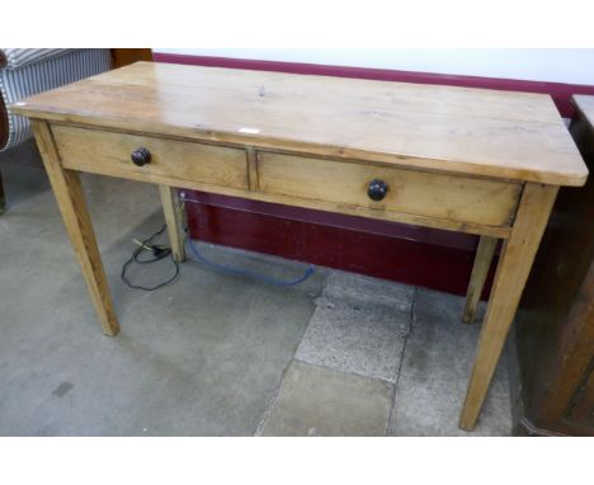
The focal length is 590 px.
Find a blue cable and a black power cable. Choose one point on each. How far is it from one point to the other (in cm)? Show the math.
Blue cable: at (245, 271), depth: about 196.9 cm
Black power cable: at (149, 260), depth: about 203.3 cm
Difference across the image: about 33.9 cm
Depth difference = 203.3 - 196.9 = 6.4 cm
Total distance = sqrt(difference across the image^2 + depth difference^2) = sqrt(33.9^2 + 6.4^2) = 34.5 cm
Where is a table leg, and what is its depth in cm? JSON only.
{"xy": [508, 292], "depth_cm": 122.1}
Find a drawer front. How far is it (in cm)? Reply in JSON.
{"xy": [397, 193], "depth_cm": 118.6}
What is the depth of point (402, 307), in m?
1.800
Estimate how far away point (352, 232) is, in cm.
185.4
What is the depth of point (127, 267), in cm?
199.9
